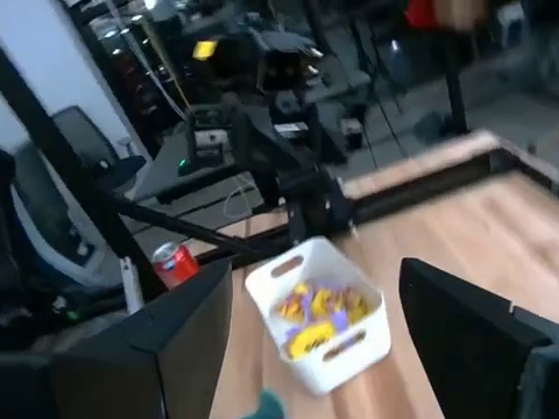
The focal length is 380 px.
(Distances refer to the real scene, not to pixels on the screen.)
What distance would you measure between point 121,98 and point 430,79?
9.477 ft

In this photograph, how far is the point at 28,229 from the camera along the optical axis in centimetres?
161.2

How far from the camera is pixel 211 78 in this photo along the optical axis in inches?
15.95

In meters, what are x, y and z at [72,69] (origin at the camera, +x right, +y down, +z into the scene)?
(-1.718, -1.166, 3.140)

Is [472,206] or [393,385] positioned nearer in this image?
[393,385]

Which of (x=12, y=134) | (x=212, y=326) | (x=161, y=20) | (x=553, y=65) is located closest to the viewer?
(x=212, y=326)

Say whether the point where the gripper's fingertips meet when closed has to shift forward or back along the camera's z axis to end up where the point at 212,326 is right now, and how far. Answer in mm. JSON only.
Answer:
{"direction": "back", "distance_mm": 24}

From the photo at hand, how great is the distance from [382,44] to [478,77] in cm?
92.7

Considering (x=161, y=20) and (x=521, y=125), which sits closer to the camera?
(x=521, y=125)

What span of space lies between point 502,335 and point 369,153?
9.614 ft

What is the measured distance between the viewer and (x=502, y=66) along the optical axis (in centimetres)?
330.8

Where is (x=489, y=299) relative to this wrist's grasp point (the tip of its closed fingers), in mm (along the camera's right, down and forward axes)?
(32, 0, -31)

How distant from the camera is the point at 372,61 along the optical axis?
3.52 metres

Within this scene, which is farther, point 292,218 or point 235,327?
point 292,218

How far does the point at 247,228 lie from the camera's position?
867mm

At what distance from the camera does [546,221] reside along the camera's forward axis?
54.7 centimetres

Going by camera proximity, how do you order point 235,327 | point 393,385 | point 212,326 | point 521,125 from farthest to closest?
point 521,125
point 235,327
point 393,385
point 212,326

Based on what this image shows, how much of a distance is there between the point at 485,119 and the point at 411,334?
3.08 metres

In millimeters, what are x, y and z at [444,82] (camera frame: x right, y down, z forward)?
(1536, -1189, 3478)

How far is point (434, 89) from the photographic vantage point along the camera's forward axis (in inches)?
136.90

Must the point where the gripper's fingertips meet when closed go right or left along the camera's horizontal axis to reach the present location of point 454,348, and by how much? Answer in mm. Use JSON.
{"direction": "right", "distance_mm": 24}

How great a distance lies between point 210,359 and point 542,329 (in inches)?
2.57

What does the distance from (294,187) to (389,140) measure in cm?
245.3

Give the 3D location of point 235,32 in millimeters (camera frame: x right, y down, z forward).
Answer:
(-44, -180, 383)

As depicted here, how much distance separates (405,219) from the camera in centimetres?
68.0

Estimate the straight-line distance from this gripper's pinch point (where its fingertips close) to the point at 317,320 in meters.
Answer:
0.43

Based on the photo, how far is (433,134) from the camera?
267.5 cm
